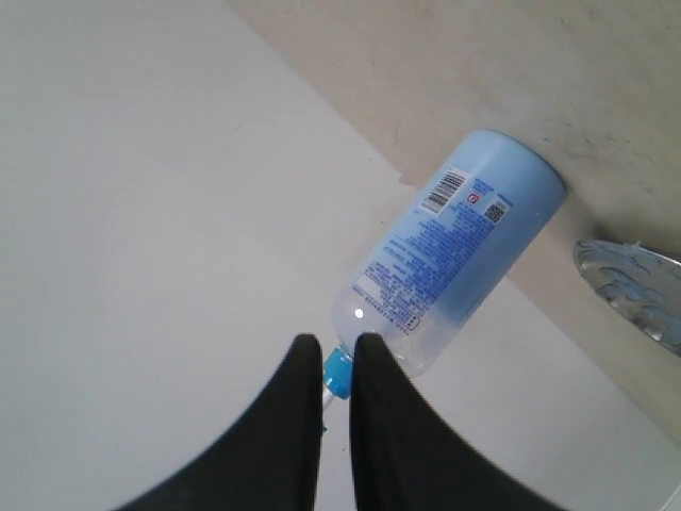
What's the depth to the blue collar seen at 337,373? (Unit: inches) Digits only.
15.2
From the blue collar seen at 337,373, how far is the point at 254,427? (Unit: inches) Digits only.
12.4
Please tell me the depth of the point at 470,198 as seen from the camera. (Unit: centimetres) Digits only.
36.2
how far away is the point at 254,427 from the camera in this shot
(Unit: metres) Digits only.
0.079
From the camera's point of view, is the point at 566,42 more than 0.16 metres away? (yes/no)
yes
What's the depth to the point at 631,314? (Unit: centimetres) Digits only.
47.8
